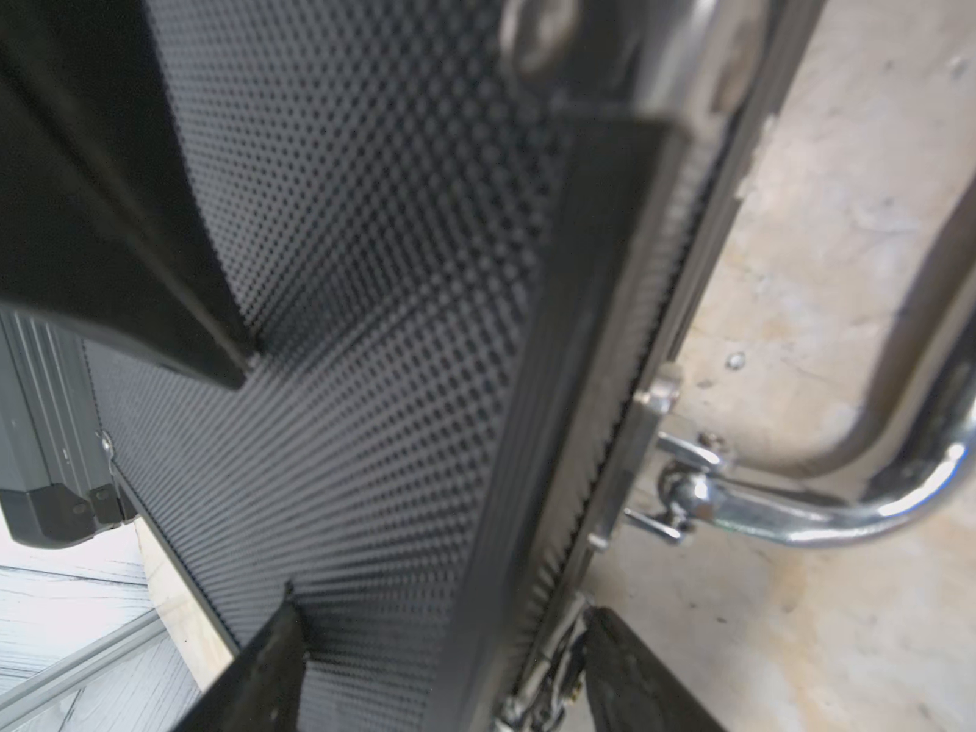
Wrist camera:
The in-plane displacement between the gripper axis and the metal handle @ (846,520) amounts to 0.069 m right and 0.039 m up.
